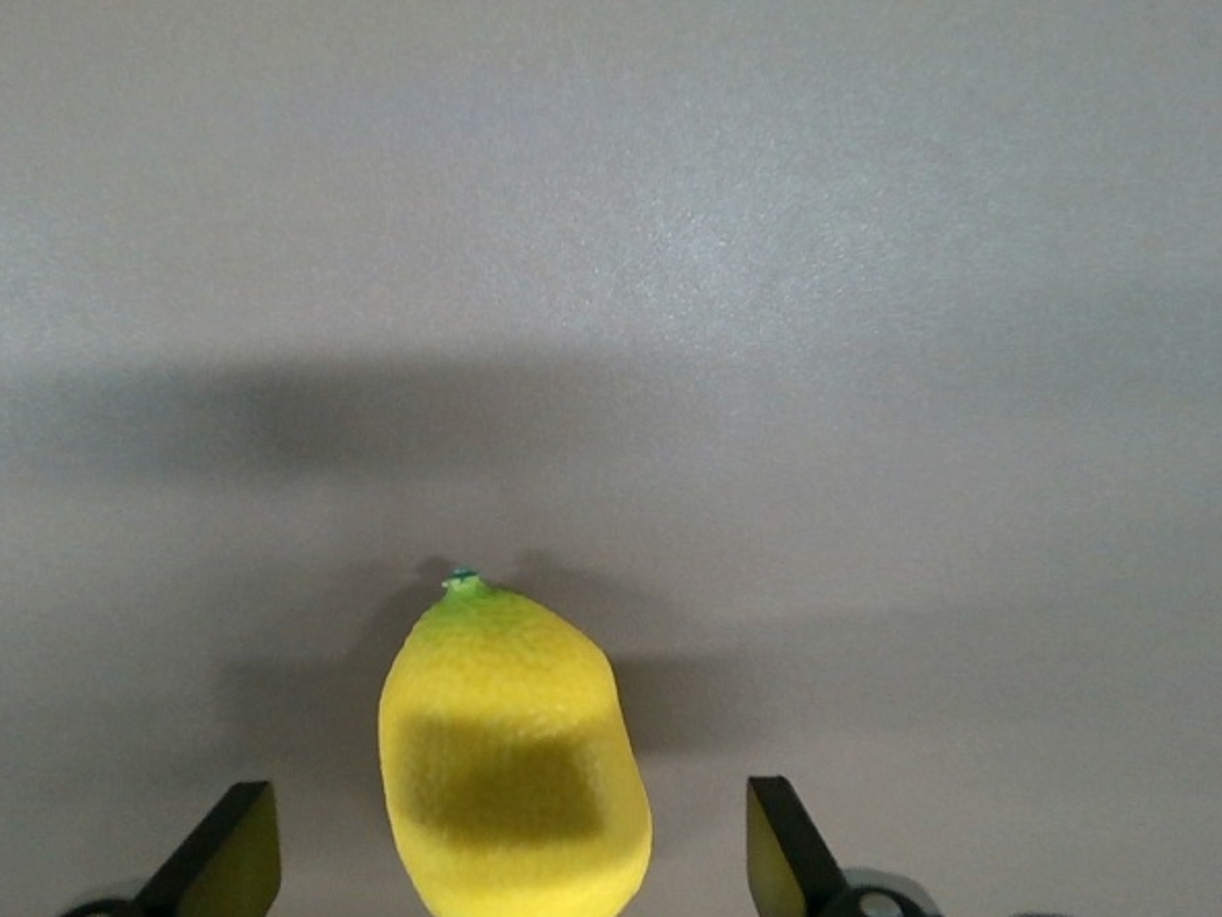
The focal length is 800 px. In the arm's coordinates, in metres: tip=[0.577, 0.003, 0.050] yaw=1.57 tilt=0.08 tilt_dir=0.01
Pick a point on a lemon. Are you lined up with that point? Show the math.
Lemon: at (517, 804)
Spot straight below the gripper: (513, 787)
Error right in the image ≈ 0.001 m
Error up in the image ≈ -0.003 m
Image right, in the arm's axes = (cos(yaw), sin(yaw)) = (cos(1.57), sin(1.57)) = (0.001, 1.000)
Image up, in the arm's axes = (-sin(yaw), cos(yaw)) = (-1.000, 0.001)
Move = error right × image right + error up × image up = 0.001 × (0.001, 1.000) + (-0.003) × (-1.000, 0.001) = (0.003, 0.001) m
Goal = tip + move = (0.577, 0.003) + (0.003, 0.001) = (0.580, 0.004) m
Distance to move = √(0.003² + 0.001²) = 0.003 m
Lined up (within 0.02 m)? 0.003 < 0.02, so yes
